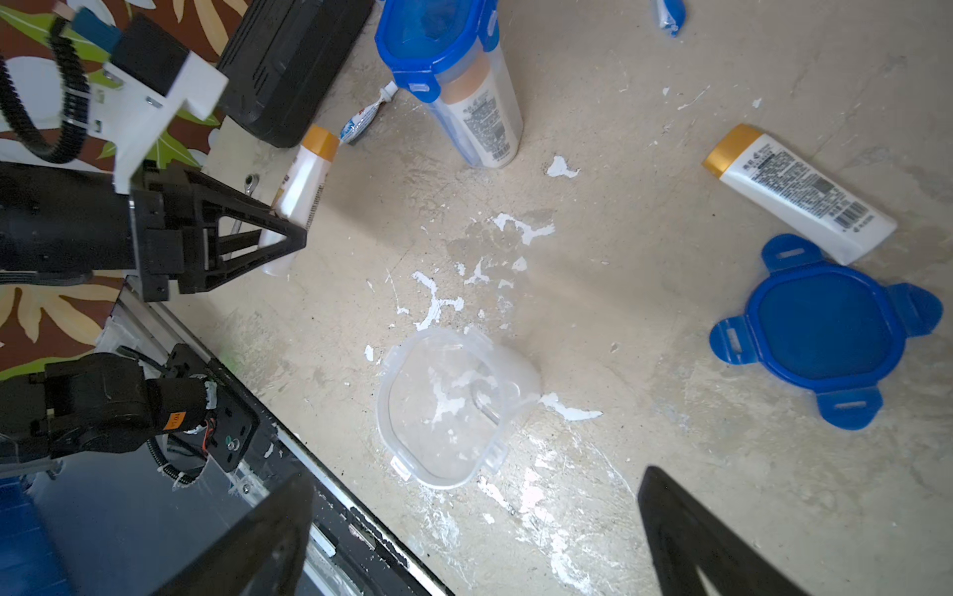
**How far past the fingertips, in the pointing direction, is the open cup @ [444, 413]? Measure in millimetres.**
187 mm

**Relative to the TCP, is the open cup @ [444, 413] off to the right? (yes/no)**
no

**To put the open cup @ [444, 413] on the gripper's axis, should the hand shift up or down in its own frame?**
down

